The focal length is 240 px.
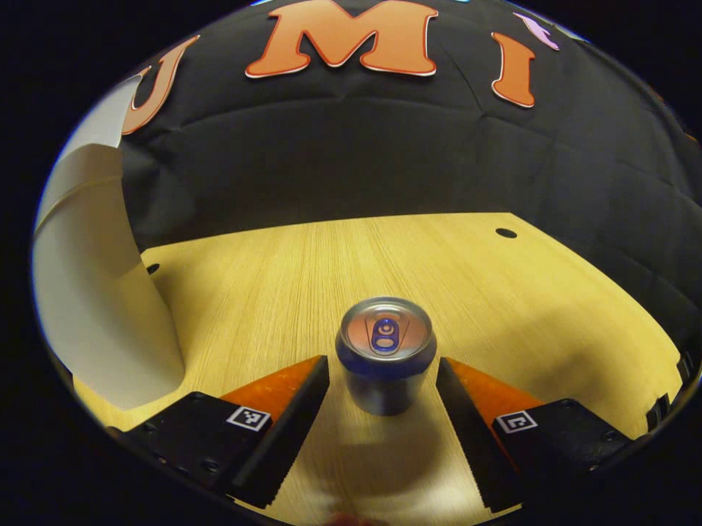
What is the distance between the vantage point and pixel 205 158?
0.389m

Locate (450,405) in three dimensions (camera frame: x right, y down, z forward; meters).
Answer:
(0.054, 0.094, 0.102)

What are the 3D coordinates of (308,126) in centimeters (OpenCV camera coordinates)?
(-9.5, -31.1, 39.5)

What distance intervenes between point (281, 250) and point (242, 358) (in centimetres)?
28.2

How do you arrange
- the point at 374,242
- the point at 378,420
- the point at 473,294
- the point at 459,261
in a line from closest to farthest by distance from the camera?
the point at 378,420, the point at 473,294, the point at 459,261, the point at 374,242

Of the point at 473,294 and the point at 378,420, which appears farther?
the point at 473,294

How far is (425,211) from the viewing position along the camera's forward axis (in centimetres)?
58.3

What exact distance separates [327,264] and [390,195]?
0.269 metres

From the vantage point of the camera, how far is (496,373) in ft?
0.623

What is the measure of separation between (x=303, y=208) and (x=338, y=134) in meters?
0.215

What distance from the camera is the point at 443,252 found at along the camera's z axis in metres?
0.418

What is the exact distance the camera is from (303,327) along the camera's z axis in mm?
286

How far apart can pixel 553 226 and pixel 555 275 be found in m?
0.373

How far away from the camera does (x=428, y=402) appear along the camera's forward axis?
0.177 metres

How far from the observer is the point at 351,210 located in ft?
1.858

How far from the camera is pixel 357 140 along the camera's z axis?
17.08 inches

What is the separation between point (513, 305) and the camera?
0.275m

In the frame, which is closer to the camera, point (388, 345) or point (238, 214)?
point (388, 345)

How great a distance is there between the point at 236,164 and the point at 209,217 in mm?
168

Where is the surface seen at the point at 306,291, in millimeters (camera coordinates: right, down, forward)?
(-68, 48, 351)

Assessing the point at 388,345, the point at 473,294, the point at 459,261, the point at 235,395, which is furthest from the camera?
the point at 459,261

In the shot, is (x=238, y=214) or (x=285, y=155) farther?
(x=238, y=214)

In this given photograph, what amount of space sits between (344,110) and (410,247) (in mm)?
349
